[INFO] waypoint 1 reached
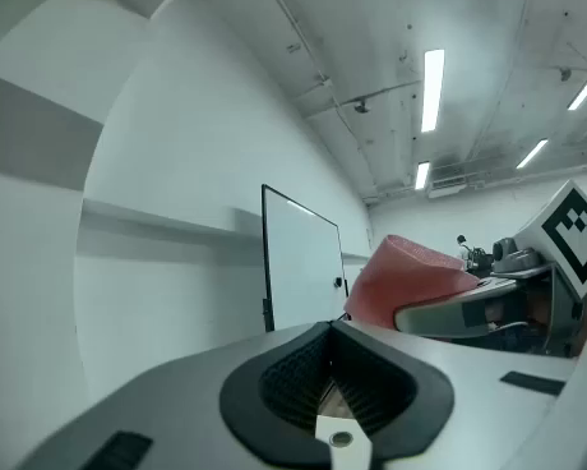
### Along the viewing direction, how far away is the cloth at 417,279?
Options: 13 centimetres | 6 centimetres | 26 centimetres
13 centimetres

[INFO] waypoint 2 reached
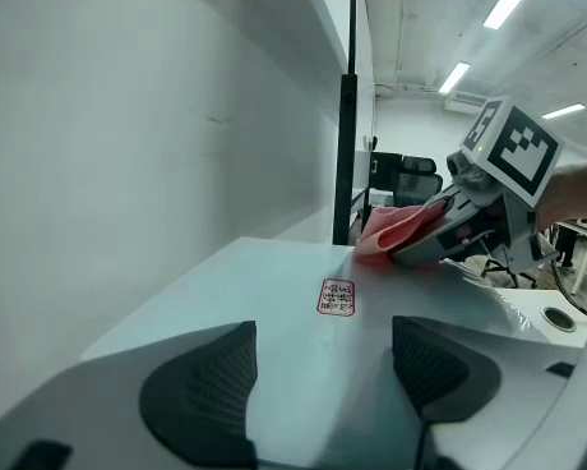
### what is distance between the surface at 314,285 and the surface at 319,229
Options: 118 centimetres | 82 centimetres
118 centimetres

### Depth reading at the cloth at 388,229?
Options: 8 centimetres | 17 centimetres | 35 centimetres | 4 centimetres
17 centimetres

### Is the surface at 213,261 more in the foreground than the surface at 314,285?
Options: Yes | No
No

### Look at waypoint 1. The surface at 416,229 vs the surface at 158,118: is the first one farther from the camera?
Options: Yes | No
Yes

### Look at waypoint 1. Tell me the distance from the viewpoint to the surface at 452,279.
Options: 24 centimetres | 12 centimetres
12 centimetres

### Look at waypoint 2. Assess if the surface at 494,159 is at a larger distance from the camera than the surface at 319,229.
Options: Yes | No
No

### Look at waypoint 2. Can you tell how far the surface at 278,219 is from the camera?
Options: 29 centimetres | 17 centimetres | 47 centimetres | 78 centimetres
78 centimetres

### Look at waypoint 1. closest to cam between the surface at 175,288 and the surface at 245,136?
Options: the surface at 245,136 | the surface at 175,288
the surface at 175,288

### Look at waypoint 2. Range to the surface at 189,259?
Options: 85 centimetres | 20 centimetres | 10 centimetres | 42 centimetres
42 centimetres

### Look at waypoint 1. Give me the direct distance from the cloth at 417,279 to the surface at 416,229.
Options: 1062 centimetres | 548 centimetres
548 centimetres

